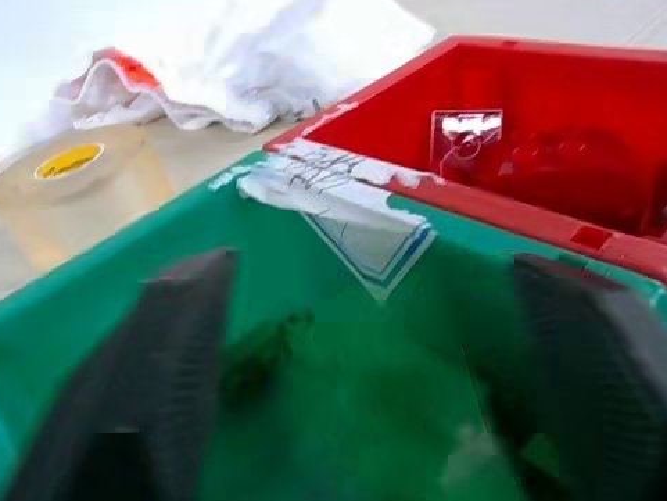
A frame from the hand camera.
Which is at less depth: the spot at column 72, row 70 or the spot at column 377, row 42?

the spot at column 377, row 42

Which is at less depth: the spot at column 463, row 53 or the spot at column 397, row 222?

the spot at column 397, row 222

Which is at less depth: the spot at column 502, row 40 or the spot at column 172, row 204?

the spot at column 172, row 204

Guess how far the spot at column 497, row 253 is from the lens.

0.137 m

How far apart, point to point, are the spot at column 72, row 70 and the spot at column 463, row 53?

0.398 m

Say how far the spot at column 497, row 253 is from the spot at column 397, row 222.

0.027 m

